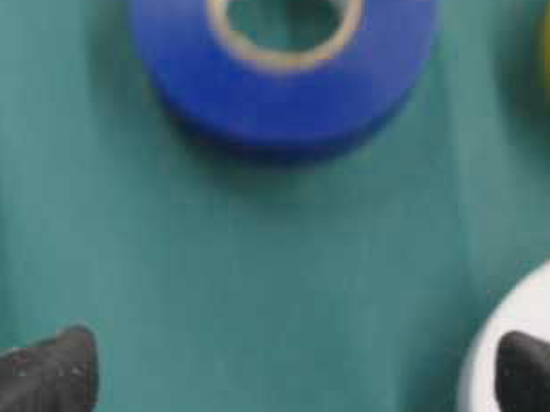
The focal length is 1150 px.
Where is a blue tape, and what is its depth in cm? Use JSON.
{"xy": [319, 110], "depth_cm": 27.0}
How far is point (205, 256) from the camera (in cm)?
27.9
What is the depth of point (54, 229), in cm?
27.9
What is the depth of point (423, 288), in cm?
28.0
